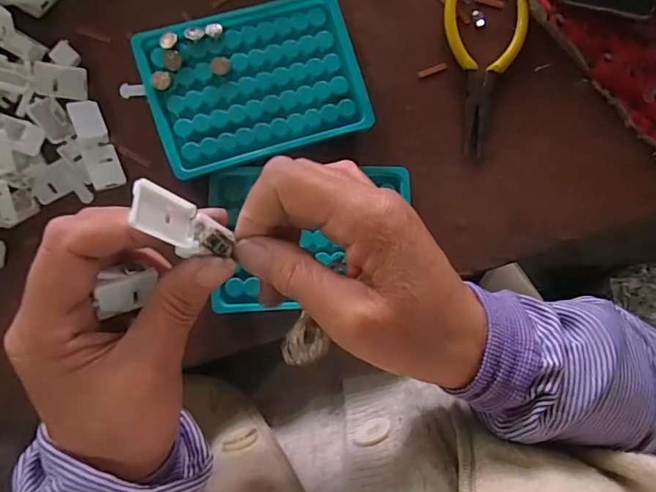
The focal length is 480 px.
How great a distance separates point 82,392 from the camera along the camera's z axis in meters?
0.207

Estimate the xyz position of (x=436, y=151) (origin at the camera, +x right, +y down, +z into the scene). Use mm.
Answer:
(78, -67, 343)

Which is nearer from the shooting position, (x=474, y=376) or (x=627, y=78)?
(x=474, y=376)

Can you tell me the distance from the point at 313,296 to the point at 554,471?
145 mm

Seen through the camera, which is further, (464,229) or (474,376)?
(464,229)

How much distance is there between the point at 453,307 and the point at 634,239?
2.226 ft

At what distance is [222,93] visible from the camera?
323 millimetres

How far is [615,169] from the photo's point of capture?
13.68 inches

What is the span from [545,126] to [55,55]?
1.092 ft

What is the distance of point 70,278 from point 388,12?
0.907ft

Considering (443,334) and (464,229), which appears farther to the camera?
(464,229)

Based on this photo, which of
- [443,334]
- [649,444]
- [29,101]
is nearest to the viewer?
[443,334]

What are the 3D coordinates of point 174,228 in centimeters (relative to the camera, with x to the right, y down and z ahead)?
(-6.1, -0.7, 20.3)

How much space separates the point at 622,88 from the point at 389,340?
0.293 meters

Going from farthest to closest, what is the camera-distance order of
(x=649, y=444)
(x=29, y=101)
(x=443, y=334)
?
(x=29, y=101), (x=649, y=444), (x=443, y=334)

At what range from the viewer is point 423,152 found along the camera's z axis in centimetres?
34.3

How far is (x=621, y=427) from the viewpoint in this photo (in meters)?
0.229

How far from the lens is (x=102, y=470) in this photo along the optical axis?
0.213 m

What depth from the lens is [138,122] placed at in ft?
1.124

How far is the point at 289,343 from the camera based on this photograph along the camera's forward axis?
0.229 metres

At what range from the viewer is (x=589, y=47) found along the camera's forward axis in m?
0.345

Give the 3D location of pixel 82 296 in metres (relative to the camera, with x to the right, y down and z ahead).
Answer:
(-0.098, 0.021, 0.206)

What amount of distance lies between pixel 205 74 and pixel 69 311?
18.5cm
